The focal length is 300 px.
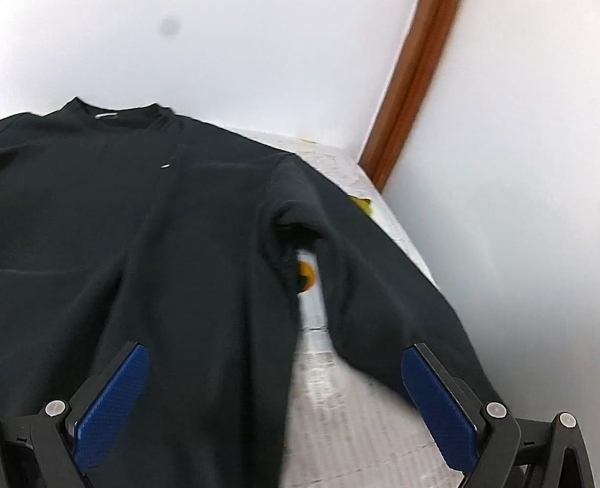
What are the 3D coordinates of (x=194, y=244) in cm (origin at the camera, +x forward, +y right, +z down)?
(25.1, -9.2, 0.0)

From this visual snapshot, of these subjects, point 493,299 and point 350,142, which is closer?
point 493,299

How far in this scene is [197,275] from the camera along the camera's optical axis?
22.8 cm

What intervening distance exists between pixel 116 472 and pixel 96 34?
54.9 cm

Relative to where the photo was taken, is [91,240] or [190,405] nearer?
[190,405]

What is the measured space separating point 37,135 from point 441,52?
2.236 ft

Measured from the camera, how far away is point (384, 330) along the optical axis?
24.2 centimetres

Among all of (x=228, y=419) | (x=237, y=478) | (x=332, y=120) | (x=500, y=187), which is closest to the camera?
(x=237, y=478)

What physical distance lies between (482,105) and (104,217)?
0.531 metres

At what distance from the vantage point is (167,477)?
11.8 centimetres

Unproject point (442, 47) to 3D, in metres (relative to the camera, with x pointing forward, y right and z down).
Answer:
(0.400, 0.258, -0.343)

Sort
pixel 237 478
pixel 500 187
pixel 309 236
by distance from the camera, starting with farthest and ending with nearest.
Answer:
pixel 500 187 > pixel 309 236 > pixel 237 478

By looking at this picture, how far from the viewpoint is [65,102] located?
1.155 ft

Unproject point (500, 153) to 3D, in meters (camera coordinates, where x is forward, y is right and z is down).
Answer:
(0.352, 0.295, -0.132)

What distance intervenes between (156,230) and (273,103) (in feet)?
1.069

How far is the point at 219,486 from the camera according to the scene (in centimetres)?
12.1

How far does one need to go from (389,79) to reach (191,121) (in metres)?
0.358

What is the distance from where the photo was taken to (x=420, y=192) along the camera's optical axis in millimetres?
516

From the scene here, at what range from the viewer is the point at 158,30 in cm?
33.7

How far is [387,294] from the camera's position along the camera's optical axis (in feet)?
0.854

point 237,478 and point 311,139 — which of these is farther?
point 311,139

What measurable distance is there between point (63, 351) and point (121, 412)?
0.116 metres

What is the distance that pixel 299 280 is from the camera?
0.882ft
